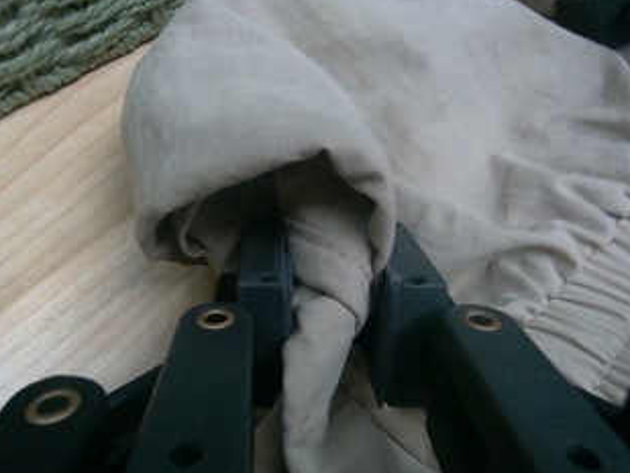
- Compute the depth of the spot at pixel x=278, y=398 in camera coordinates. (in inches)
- 3.2 inches.
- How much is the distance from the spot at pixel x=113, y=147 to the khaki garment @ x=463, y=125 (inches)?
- 4.6 inches.
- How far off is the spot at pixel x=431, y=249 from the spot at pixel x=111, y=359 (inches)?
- 3.3 inches.
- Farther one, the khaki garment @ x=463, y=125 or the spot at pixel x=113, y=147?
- The khaki garment @ x=463, y=125.
